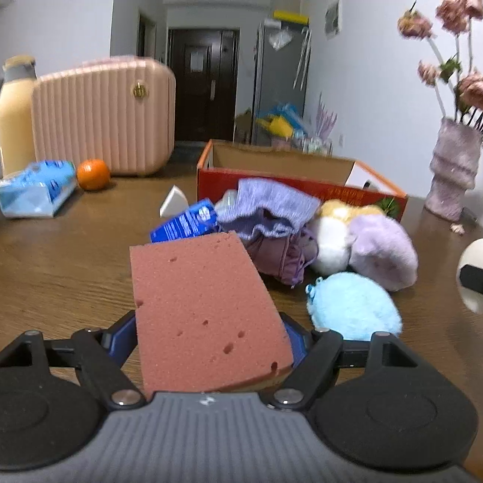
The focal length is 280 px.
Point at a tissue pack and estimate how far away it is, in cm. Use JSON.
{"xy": [32, 190], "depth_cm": 35.6}
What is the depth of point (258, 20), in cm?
338.9
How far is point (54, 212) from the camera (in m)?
0.384
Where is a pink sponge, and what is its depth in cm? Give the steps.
Location: (203, 308)
Opposite edges: (136, 324), (274, 303)
Span in the image = sqrt((274 - 136)^2 + (324 - 303)^2) = 140 px
Real span ≈ 6.6 cm
Distance from the camera = focal length * real span / span in the image = 280 * 6.6 / 140 = 13.2 cm
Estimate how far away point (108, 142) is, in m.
0.498
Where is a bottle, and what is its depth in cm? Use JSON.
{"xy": [15, 119], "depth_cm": 47.9}
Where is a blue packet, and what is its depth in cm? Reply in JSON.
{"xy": [184, 223], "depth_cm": 28.6}
